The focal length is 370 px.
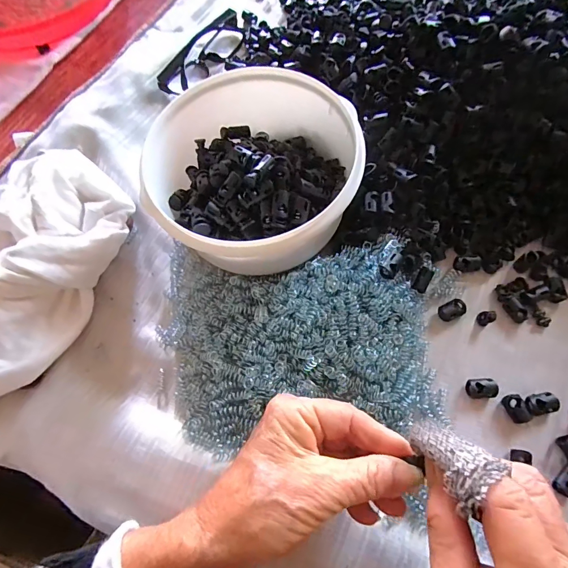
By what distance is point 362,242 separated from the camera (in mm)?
306

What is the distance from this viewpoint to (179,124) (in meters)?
0.30

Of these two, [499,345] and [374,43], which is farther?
[374,43]

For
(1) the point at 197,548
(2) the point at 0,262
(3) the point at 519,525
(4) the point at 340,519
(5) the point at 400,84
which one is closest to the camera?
(3) the point at 519,525

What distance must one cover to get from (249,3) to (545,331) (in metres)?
0.50

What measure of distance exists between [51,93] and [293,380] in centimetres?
44.3

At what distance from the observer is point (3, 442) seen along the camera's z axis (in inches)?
10.72

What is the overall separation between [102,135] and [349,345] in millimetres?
322

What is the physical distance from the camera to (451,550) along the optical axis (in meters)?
0.17

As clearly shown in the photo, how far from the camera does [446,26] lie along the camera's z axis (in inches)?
12.04

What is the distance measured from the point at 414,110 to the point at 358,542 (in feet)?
1.04

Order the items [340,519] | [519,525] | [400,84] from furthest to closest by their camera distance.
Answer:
[400,84] > [340,519] > [519,525]

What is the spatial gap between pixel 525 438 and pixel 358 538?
5.48 inches

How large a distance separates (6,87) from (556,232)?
59.4 centimetres

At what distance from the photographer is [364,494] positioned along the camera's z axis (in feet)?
0.63

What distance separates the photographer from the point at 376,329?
0.28 meters

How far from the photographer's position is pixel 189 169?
339 mm

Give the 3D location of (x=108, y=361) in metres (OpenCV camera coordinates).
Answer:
(-0.140, 0.062, 0.299)

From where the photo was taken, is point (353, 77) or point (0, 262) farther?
point (353, 77)

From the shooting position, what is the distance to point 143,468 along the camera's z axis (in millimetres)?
258

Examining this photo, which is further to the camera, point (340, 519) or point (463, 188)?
point (463, 188)

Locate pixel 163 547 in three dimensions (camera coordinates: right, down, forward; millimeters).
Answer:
(-59, 129, 183)

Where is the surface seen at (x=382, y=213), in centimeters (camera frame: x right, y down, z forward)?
(7.9, -5.7, 29.7)
